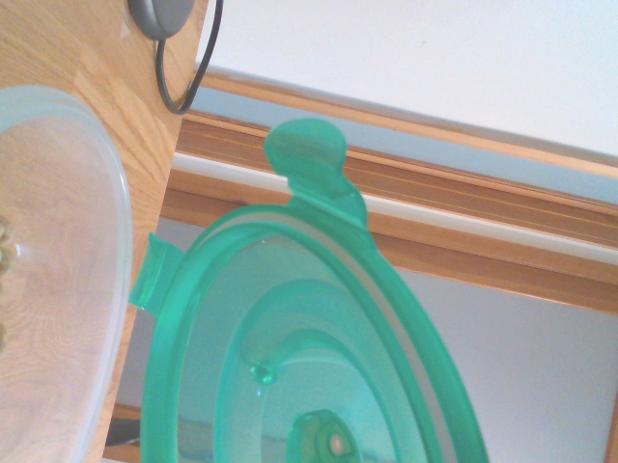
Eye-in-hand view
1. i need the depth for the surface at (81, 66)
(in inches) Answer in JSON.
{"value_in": 13.9}
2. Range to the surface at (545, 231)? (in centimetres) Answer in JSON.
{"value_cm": 191.4}
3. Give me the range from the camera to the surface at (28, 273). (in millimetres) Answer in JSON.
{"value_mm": 332}
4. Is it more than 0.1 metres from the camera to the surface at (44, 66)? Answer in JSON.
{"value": true}
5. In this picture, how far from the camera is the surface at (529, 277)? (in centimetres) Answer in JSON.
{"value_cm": 218.4}
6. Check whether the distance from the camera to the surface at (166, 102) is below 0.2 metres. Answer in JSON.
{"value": false}
